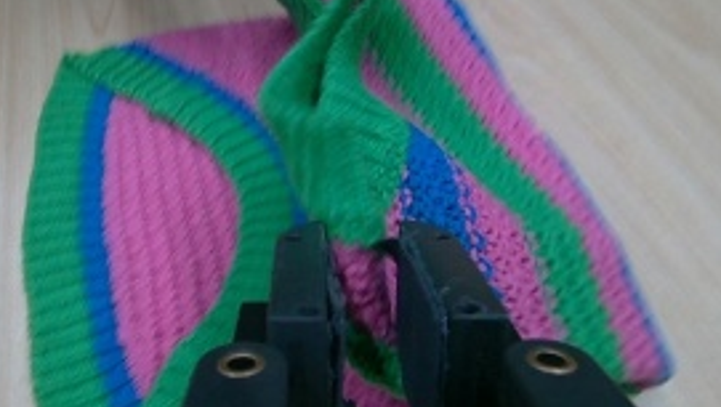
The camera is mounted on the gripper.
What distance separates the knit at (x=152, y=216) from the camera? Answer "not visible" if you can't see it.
Approximately 17.3 centimeters.

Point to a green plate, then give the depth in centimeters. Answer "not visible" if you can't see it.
not visible

